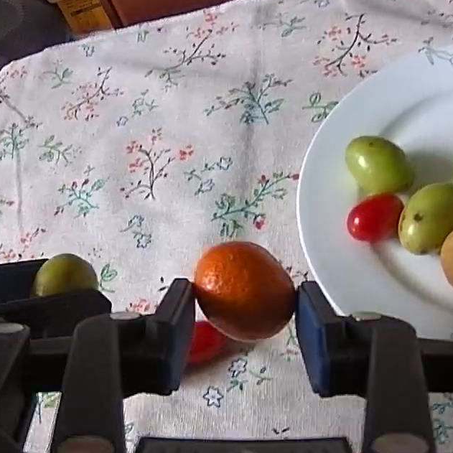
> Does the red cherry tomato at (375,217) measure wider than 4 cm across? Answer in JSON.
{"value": false}
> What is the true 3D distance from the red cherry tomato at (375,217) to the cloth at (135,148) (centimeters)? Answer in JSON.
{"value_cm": 18.0}
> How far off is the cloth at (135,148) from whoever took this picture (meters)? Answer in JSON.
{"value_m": 0.355}
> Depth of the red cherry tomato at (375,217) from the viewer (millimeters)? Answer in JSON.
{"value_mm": 239}
